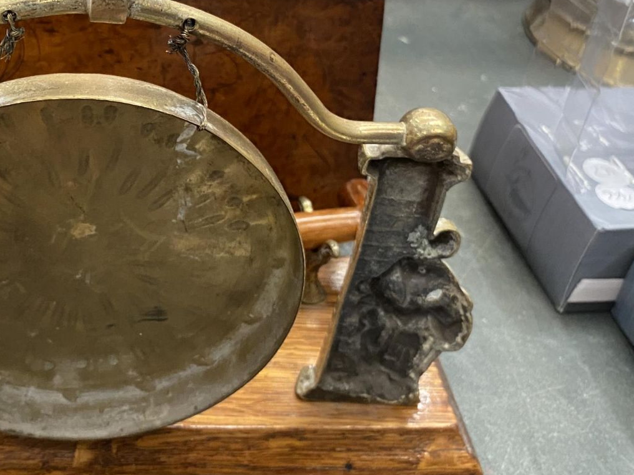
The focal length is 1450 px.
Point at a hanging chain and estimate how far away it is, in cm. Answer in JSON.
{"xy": [192, 68], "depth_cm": 42.7}
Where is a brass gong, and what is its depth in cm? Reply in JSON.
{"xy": [75, 257], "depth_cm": 47.5}
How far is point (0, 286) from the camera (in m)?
0.48
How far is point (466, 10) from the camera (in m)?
0.86
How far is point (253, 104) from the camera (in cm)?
59.4
